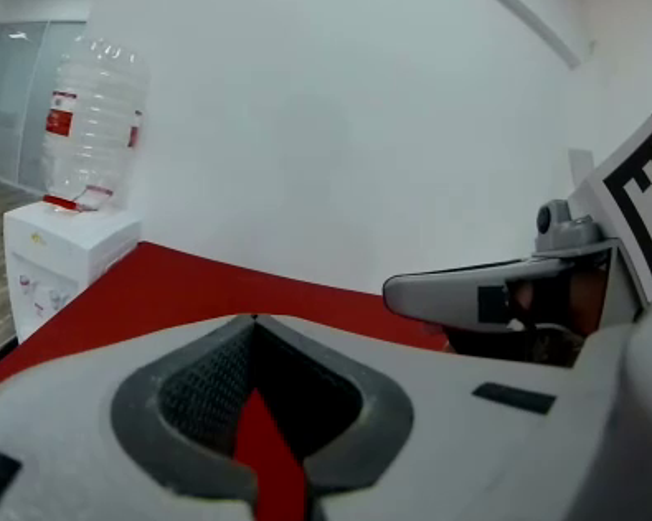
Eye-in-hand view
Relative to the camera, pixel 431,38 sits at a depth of 0.68 meters.
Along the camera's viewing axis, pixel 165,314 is 0.47 meters out.
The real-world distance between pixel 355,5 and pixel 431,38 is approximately 0.31 meters.
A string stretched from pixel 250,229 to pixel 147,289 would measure 0.36 meters.
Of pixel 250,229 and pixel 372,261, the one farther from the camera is pixel 372,261.
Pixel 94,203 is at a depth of 0.46 meters.
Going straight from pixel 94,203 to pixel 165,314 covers 0.37 meters.
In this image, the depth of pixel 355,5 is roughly 0.57 meters.
